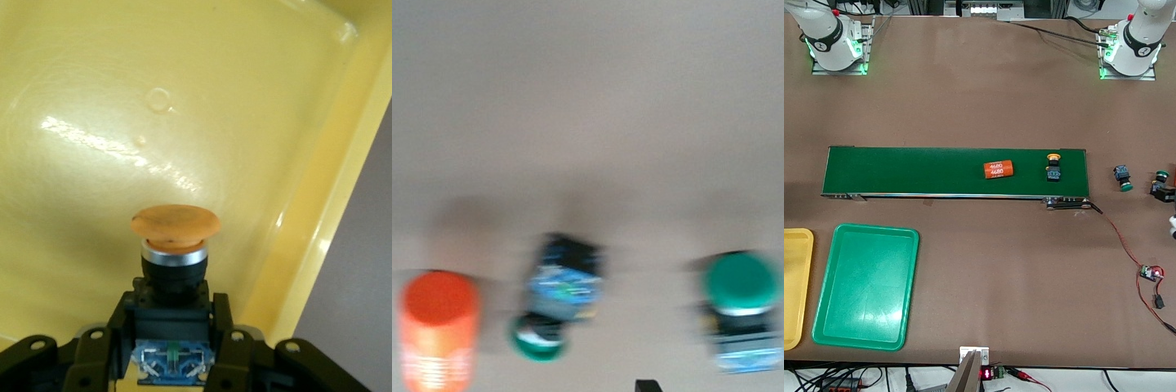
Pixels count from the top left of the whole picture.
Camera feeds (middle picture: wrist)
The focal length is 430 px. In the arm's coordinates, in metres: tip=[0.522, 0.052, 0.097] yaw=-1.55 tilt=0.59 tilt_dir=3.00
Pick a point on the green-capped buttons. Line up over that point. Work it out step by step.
Green-capped buttons: pixel (556, 291)
Spot straight below the gripper: (538, 222)
Offset right in the image ≈ 0.012 m
Offset up in the image ≈ -0.025 m
Image right, in the arm's axes = (cos(yaw), sin(yaw)) = (cos(-1.55), sin(-1.55)) = (0.021, -1.000)
Image up, in the arm's axes = (-sin(yaw), cos(yaw)) = (1.000, 0.021)
Move = offset right × image right + offset up × image up = 0.012 × (0.021, -1.000) + (-0.025) × (1.000, 0.021) = (-0.025, -0.013) m
Target = tip + move = (0.522, 0.052) + (-0.025, -0.013) = (0.497, 0.039) m
Distance to move = √((-0.025)² + (-0.013)²) = 0.028 m
Lined up already (within 0.02 m)? 0.028 ≥ 0.02, so no
